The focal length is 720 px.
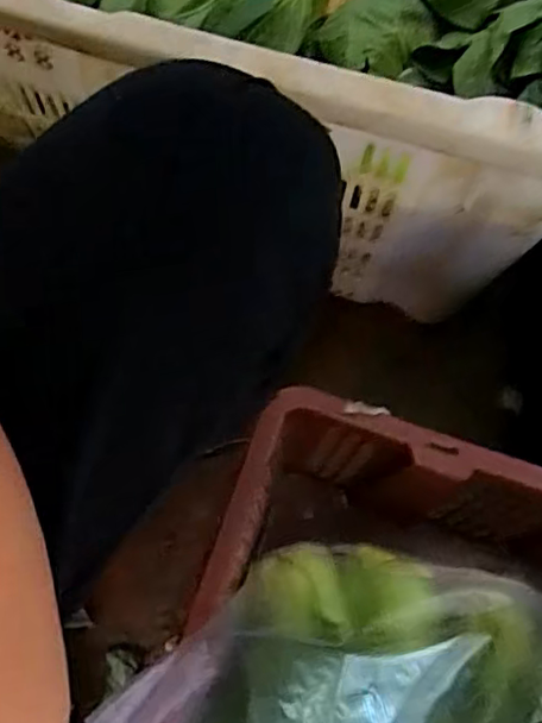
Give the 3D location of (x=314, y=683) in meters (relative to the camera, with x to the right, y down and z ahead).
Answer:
(0.020, 0.156, 0.372)

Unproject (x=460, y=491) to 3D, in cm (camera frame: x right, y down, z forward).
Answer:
(12.5, 8.5, 50.4)

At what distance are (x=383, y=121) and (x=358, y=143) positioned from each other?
2.30 inches

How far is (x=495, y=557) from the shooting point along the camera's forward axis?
56.4 centimetres

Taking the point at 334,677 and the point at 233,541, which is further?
the point at 233,541

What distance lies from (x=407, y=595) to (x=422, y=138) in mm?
266

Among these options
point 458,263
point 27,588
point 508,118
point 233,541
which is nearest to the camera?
point 27,588

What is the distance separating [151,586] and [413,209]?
0.391 meters

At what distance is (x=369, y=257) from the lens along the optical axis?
581 mm

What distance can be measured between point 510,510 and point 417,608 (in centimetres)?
10.6

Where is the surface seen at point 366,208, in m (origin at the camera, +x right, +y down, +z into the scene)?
(0.066, -0.108, 0.501)

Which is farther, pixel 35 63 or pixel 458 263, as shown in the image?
pixel 458 263

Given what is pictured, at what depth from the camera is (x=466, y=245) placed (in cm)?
51.0

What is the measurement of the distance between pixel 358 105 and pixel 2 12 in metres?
0.207

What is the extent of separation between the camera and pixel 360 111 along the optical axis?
1.202 feet

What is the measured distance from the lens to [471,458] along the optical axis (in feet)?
1.505

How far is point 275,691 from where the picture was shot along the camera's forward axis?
0.368 meters

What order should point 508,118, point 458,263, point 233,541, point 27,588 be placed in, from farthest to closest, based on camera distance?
point 458,263, point 233,541, point 508,118, point 27,588

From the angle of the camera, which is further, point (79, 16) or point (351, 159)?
point (351, 159)

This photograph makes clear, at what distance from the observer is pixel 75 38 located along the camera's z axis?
373 millimetres

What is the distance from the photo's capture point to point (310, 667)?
1.245 ft

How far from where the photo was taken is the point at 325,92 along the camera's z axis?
364 mm

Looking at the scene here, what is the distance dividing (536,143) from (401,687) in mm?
280
